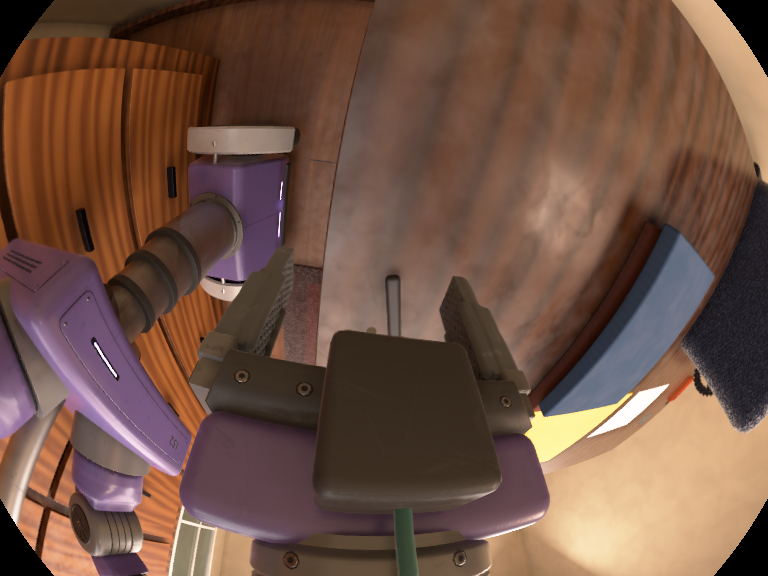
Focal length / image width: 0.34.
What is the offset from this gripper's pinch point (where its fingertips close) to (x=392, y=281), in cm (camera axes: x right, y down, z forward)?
(1.5, -0.2, 7.8)

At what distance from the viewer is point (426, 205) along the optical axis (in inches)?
8.07

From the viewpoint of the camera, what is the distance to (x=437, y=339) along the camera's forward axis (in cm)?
29.2

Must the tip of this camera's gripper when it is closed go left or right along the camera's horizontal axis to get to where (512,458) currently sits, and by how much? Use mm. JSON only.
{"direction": "right", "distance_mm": 42}

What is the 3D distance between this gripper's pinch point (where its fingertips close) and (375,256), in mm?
76

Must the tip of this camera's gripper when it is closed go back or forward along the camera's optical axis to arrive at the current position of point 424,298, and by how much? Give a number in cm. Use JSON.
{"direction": "forward", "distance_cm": 10.0}

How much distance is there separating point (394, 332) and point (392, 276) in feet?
0.22

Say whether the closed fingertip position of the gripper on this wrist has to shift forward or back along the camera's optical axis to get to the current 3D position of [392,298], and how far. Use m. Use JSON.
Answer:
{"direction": "forward", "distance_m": 0.088}

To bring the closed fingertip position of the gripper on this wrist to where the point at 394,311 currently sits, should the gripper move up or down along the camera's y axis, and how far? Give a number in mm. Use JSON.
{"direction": "down", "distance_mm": 27}

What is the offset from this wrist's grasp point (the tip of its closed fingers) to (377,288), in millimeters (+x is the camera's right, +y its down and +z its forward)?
(1, 5, 92)

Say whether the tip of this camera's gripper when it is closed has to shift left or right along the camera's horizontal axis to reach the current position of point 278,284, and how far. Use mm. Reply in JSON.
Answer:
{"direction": "left", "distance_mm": 41}

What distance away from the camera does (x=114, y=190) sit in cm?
36.2

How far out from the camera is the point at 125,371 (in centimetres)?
18.5

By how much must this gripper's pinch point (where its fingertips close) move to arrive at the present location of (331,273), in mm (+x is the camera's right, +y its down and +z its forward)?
(-41, -9, 82)

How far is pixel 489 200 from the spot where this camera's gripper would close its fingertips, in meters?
0.13

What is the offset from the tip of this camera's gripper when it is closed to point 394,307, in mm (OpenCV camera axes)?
(18, 23, 94)

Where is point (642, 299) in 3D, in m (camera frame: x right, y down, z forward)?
(0.292, 0.013, 0.196)

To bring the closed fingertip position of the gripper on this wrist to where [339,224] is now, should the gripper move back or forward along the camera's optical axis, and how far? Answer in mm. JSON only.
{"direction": "forward", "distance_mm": 55}
